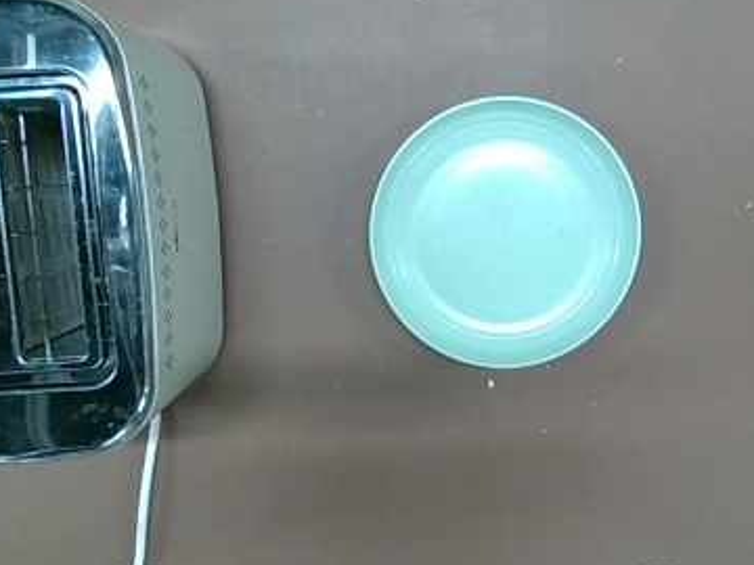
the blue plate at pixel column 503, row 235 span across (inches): 7.8
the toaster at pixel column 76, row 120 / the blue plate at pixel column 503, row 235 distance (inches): 12.0
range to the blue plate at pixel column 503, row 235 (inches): 23.9
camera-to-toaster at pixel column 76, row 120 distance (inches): 16.3
